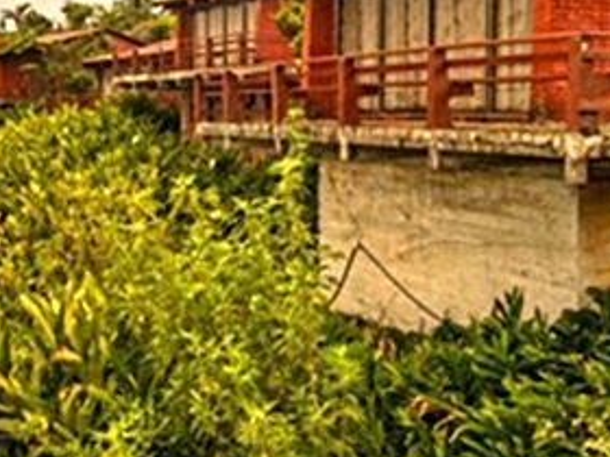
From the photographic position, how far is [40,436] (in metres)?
7.46

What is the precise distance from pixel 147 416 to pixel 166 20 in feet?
121

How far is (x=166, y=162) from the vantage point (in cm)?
1730

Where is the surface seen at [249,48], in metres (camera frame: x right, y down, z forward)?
(-1.46, -4.80, 27.23)

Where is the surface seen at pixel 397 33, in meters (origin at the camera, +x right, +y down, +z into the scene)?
(1.33, -2.79, 14.41)

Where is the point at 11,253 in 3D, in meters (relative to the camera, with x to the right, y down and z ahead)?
(-3.65, 0.32, 12.90)

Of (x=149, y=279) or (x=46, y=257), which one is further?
(x=46, y=257)

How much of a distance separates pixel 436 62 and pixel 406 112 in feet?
12.5

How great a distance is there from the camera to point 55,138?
18841mm

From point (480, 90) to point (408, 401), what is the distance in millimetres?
5131

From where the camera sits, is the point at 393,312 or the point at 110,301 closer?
the point at 110,301

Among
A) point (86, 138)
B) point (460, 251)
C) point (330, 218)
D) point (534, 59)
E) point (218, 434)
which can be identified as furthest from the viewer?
point (86, 138)

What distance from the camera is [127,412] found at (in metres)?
7.47

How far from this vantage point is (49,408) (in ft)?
25.5

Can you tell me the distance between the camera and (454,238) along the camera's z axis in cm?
1136

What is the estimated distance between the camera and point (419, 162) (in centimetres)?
1191

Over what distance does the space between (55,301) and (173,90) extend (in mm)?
14355

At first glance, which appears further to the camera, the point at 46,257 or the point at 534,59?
the point at 46,257

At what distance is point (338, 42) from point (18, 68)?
29.7 meters

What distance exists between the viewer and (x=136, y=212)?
1082 centimetres

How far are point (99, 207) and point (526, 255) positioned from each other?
4923mm

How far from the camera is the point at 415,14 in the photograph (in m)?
14.0

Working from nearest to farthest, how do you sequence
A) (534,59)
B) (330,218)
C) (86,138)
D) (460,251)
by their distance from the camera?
(534,59), (460,251), (330,218), (86,138)
